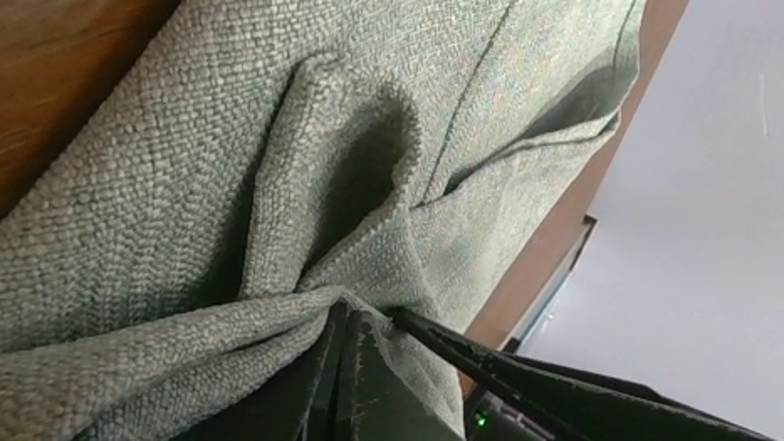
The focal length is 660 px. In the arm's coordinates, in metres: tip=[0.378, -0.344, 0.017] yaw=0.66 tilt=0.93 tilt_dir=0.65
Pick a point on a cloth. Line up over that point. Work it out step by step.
Cloth: at (370, 101)
Going straight down, the gripper lands at: (315, 298)
Gap right in the picture ~ 0.011 m
Gap up in the picture ~ 0.053 m
Picture right, in the arm's axes = (cos(yaw), sin(yaw)) = (cos(0.66), sin(0.66)) = (0.790, 0.613)
Picture up, in the arm's axes = (-sin(yaw), cos(yaw)) = (-0.613, 0.790)
Move = gap right * picture right + gap up * picture up = 0.011 * (0.790, 0.613) + 0.053 * (-0.613, 0.790) = (-0.024, 0.049) m
New position = tip + move = (0.378, -0.344) + (-0.024, 0.049) = (0.354, -0.295) m
Length of the move = sqrt((-0.024)**2 + 0.049**2) = 0.055 m
Lined up before the move (within 0.02 m)? 0.055 >= 0.02, so no
